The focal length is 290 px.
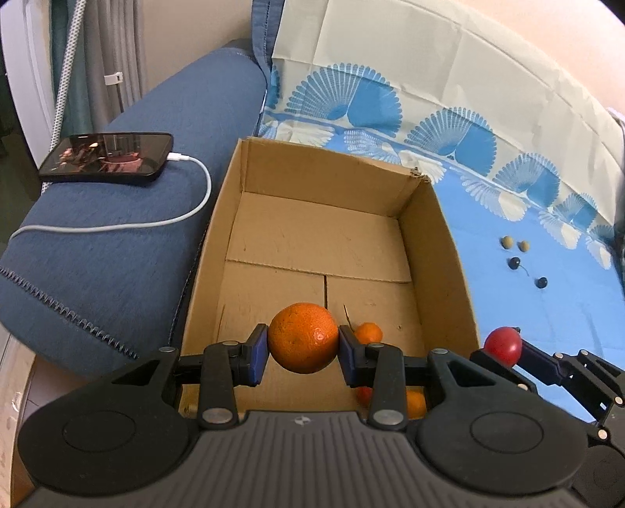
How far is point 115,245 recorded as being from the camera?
217 millimetres

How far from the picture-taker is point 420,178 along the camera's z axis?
1.333 feet

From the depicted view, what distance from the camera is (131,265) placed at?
0.743 feet

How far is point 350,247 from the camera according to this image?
0.429 meters

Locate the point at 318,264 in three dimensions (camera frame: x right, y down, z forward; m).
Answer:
(0.019, 0.005, 0.400)

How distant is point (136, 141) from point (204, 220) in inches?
4.98

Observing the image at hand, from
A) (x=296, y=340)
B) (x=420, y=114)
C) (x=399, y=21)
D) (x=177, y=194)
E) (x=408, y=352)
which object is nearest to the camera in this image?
(x=296, y=340)

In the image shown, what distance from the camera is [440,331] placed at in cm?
32.8

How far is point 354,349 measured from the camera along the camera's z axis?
0.108 metres

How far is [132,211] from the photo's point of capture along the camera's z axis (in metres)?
0.237

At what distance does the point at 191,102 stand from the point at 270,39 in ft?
1.012

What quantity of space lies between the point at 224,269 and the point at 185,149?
0.522ft

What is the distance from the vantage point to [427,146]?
0.650m

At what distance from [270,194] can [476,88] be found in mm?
573

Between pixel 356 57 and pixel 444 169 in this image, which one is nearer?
pixel 356 57

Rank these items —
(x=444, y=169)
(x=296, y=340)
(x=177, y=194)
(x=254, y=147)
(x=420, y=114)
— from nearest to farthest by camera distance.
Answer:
1. (x=296, y=340)
2. (x=177, y=194)
3. (x=254, y=147)
4. (x=420, y=114)
5. (x=444, y=169)

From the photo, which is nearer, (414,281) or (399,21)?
(414,281)

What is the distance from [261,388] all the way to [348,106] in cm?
60.8

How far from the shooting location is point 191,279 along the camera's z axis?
32.4cm

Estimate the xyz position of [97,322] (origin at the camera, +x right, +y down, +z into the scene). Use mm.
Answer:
(-166, 50, 187)

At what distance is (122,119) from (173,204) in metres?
0.190

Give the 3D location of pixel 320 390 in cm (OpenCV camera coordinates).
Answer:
(1.7, 14.6, 30.4)

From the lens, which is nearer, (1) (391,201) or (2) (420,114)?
(1) (391,201)
